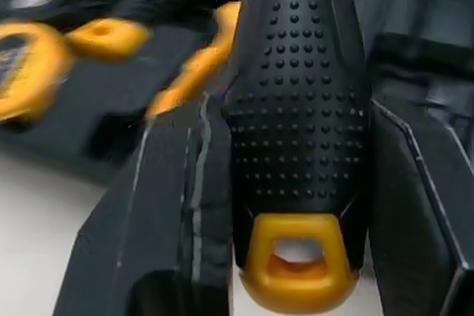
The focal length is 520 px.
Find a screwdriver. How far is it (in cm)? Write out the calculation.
Pixel: (299, 92)
Endpoints: (236, 73), (365, 73)
Span in pixels = 365 - 236 = 129 px
Physical span ~ 2.0 cm
Depth = focal length * physical span / span in pixels = 520 * 2.0 / 129 = 8.1 cm
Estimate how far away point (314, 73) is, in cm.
8.0
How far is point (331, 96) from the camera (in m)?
0.079
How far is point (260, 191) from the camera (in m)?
0.078
